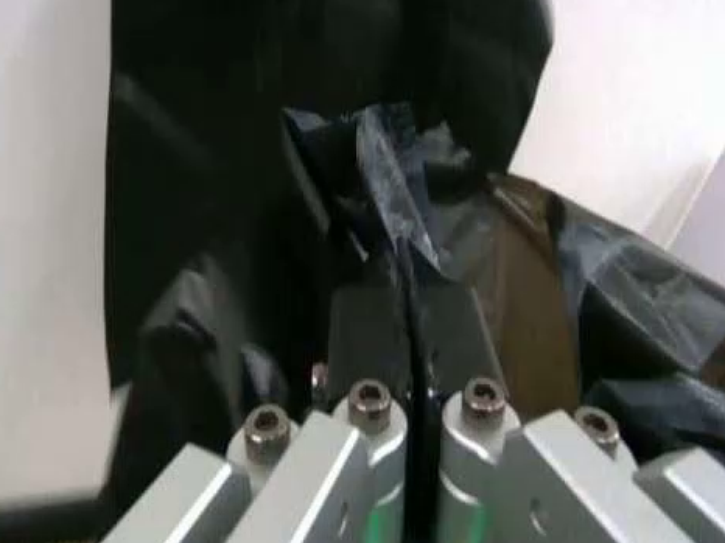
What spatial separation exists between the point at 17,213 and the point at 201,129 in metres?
0.11

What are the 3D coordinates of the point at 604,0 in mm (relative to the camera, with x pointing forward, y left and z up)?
(393, -188, 158)

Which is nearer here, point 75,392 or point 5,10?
point 5,10

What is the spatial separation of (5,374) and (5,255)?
6.9cm

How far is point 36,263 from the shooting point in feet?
0.97

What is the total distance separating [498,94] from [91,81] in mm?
266

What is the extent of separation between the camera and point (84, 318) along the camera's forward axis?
1.068ft

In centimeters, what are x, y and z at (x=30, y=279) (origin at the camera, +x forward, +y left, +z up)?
(29.9, 20.1, -0.4)

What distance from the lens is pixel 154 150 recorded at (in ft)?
0.95

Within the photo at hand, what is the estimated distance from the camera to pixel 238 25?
0.28 m

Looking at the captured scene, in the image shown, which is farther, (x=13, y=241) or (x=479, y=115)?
(x=479, y=115)

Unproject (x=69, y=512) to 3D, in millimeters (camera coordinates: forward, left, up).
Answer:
(398, 236, -146)

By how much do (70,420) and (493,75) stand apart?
1.169 ft

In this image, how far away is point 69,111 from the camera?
26.7 cm

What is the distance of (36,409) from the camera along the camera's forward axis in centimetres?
34.0

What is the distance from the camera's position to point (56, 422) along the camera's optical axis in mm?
351

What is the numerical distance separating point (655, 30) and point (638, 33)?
1.6 centimetres

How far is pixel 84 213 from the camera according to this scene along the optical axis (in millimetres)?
295

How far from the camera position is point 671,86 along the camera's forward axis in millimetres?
460

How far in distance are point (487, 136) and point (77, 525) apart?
1.334 feet

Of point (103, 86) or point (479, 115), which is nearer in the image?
point (103, 86)
